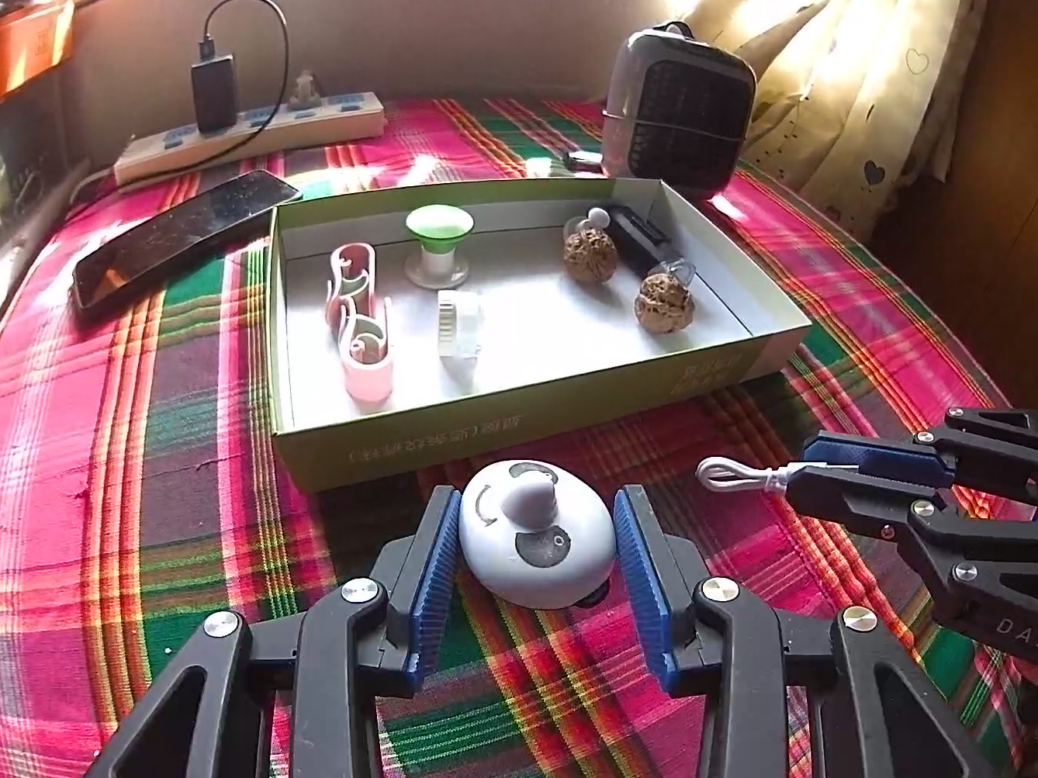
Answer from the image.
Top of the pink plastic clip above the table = 0.021 metres
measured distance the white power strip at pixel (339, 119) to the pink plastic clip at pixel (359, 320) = 0.265 metres
